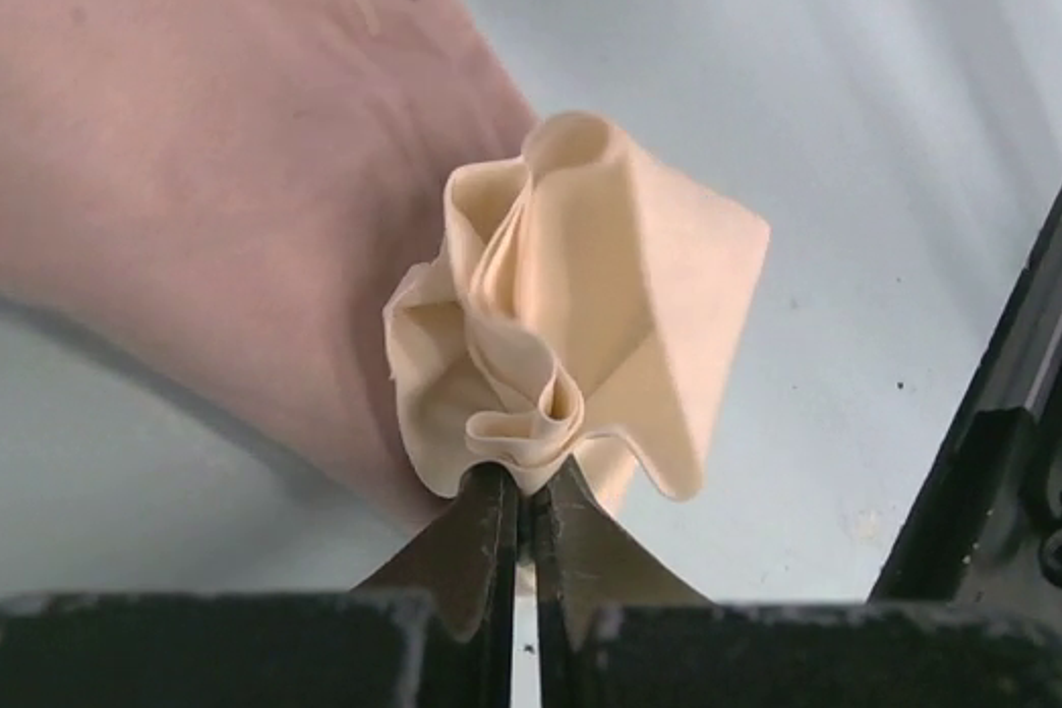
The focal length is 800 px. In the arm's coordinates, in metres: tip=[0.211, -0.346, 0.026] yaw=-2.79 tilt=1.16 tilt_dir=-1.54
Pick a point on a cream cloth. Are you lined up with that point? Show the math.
Cream cloth: pixel (572, 322)
Where the gripper would land, going straight down: (526, 458)
Offset right in the image ~ -0.009 m (as if seen from straight overhead; perspective puts the point's pixel right of the landing spot)
Offset up in the image ~ 0.020 m
Image right, in the arm's axes = (cos(yaw), sin(yaw)) = (cos(-2.79), sin(-2.79)) = (-0.939, -0.344)
Image up, in the arm's axes = (-sin(yaw), cos(yaw)) = (0.344, -0.939)
Move = offset right * image right + offset up * image up = -0.009 * (-0.939, -0.344) + 0.020 * (0.344, -0.939) = (0.015, -0.016) m
Goal = tip + move = (0.211, -0.346) + (0.015, -0.016) = (0.226, -0.362) m
Length of the move = sqrt(0.015**2 + (-0.016)**2) = 0.022 m
Lined up (within 0.02 m)? 0.022 >= 0.02, so no
